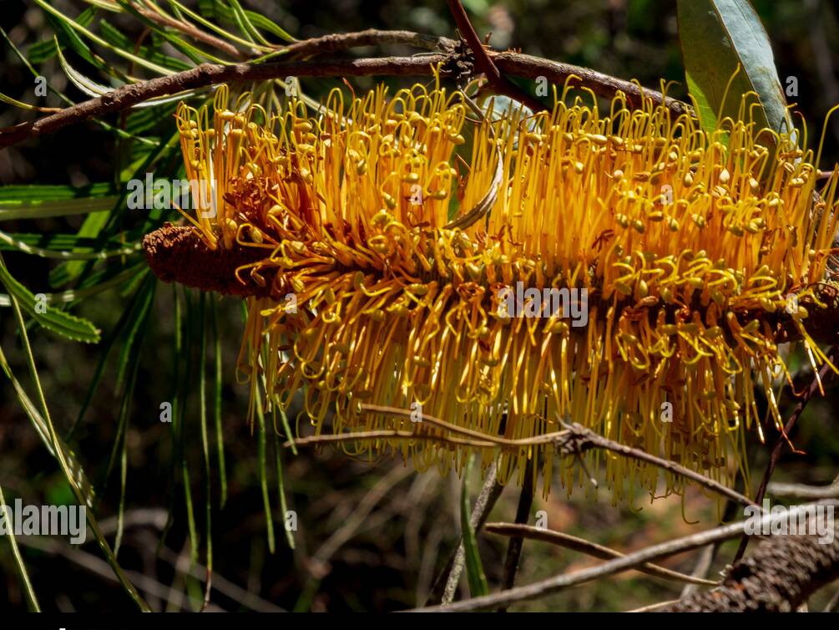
Operator: I want to know how far the brown dry branch located at <585, 549> is from the camera.
Robot: Roughly 15.2 in.
Operator: Using depth, how far is the brown dry branch located at <585, 549> from the yellow flower brush located at <514, 271>?
Robot: roughly 2.9 in
Operator: Could you check if the yellow flower brush located at <514, 271> is closer to the camera than 40 in?
Robot: Yes.
Operator: Between the spot at <214, 185> and the spot at <700, 420>, what's the distance?
Robot: ~5.6 in
Operator: Depth reading at the spot at <700, 420>?
Robot: Around 15.4 in.
Operator: Could you estimate how far the spot at <214, 185> is from the camera?
Robot: It's roughly 15.9 in from the lens.
Operator: Give the depth of the spot at <620, 170> relative to the camera.
Robot: Its depth is about 15.2 in.
Operator: How far off is the spot at <391, 180> from whoever took this picture?
Robot: Estimated at 15.3 in.
